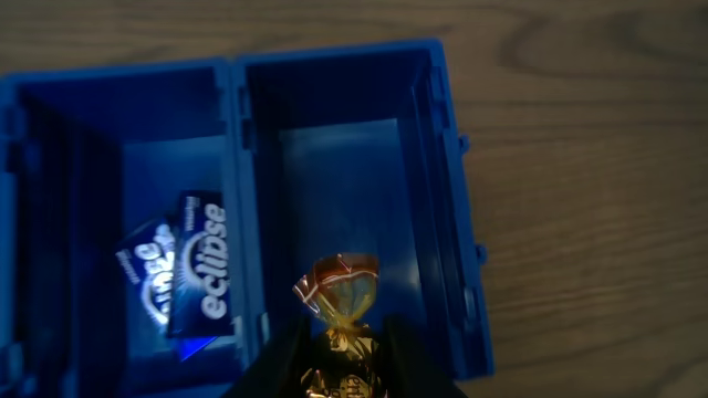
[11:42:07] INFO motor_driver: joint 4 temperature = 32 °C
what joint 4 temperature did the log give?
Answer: the log gave a joint 4 temperature of 32 °C.
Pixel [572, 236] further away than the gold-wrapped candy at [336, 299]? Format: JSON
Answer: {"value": true}
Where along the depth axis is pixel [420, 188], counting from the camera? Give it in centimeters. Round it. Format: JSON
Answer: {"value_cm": 21}
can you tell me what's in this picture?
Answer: a gripper is holding a shiny gold-wrapped item over an empty blue bin, next to another blue bin with some eclipse packs in it, all on a wooden surface.
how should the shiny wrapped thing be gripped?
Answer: gently, so it doesn't get crushed
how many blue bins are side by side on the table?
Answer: two
